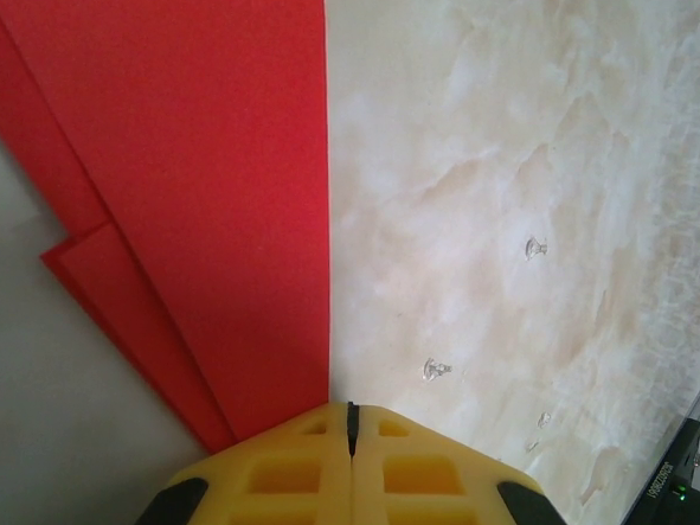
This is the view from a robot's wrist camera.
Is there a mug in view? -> no, none visible
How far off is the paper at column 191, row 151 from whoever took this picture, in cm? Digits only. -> 6.3
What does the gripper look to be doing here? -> handling red paper, possibly folding it
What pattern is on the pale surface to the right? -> beige and white marbling
